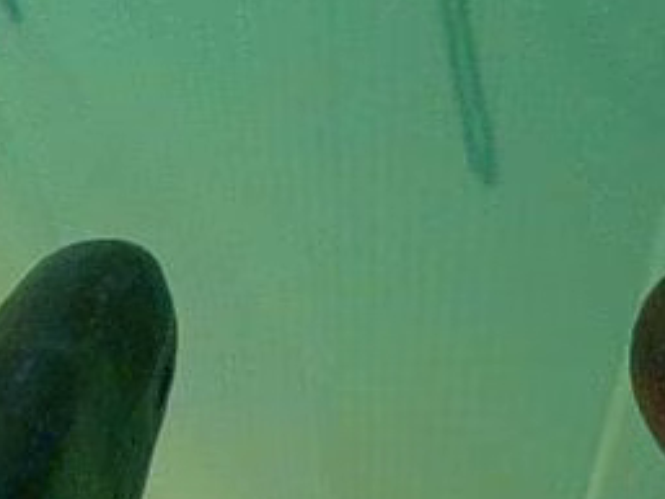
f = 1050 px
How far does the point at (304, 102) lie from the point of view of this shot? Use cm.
about 15.1 cm

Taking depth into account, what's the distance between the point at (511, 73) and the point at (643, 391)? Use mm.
about 40 mm

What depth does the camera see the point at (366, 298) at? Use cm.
about 17.1 cm

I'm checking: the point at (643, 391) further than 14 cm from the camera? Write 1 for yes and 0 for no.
0

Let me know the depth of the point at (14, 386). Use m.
about 0.071 m

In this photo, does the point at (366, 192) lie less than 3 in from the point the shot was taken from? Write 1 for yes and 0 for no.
0

